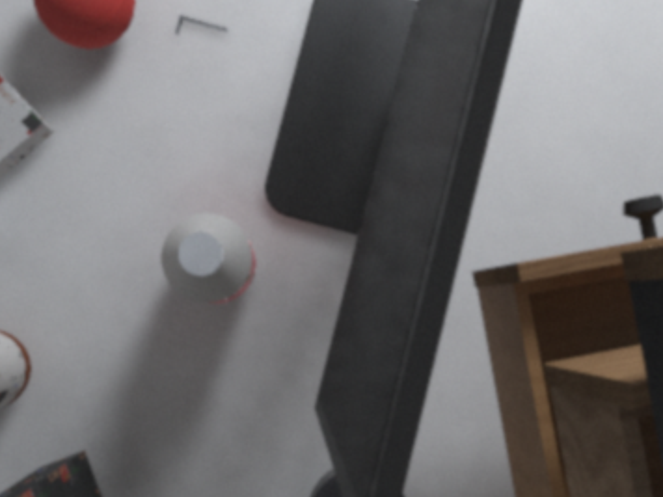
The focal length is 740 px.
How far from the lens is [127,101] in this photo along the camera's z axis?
2.151 ft

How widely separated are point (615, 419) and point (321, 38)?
17.48 inches

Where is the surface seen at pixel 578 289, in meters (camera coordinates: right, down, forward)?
(0.180, 0.030, 0.535)

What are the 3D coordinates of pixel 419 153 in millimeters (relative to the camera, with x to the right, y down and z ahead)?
(36, -38, 300)

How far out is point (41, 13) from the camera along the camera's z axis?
602mm

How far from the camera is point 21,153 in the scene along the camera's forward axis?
24.99 inches

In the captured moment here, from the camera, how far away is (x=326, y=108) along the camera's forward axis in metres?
0.66

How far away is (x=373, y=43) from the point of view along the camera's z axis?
664mm

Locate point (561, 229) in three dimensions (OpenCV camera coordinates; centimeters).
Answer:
(21.0, -1.7, 67.2)

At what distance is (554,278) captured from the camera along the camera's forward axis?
0.45 metres

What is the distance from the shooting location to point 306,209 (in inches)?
25.53

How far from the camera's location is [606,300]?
21.08 inches

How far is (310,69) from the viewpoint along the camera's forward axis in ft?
2.16
